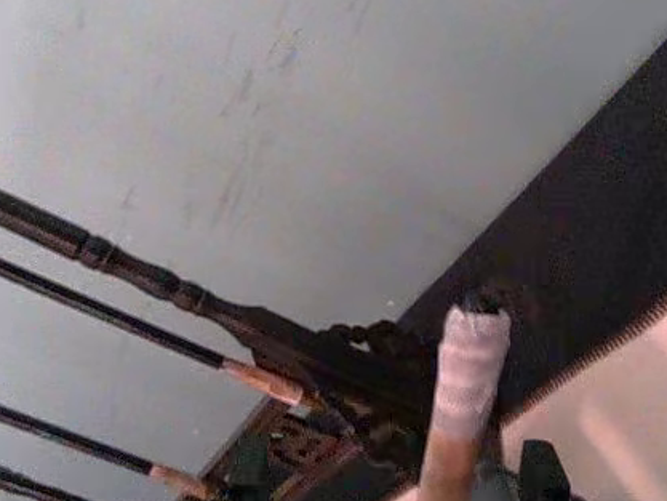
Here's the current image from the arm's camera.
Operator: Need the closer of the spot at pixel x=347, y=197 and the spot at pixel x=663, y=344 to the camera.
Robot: The spot at pixel x=663, y=344.
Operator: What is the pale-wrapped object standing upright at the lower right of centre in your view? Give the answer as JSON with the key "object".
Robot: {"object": "a stick-like object wrapped in pale material with a dark tip"}
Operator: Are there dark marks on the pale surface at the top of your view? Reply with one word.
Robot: Yes
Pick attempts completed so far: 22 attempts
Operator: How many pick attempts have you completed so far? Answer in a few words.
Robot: 22 attempts
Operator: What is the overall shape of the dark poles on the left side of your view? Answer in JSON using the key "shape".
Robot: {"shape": "long and thin"}
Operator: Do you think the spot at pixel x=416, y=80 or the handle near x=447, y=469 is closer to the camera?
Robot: The handle near x=447, y=469.
